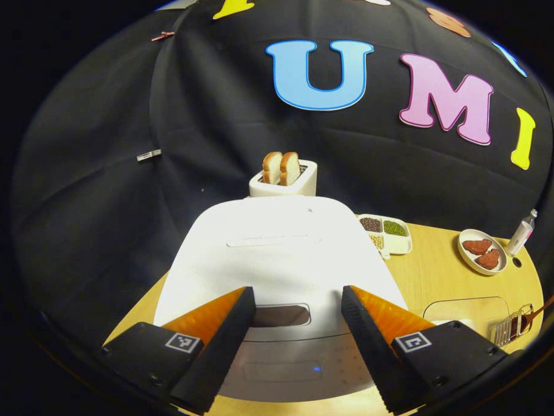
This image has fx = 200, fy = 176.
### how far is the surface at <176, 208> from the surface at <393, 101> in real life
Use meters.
~0.907 m

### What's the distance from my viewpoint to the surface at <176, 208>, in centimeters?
Its depth is about 76.0 cm.

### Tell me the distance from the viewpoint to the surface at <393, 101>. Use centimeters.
I'd estimate 40.2 cm.

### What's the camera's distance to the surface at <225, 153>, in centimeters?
The surface at <225, 153> sits about 65.4 cm away.

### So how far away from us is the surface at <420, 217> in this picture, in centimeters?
It's about 52.9 cm away.

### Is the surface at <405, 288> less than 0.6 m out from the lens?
yep

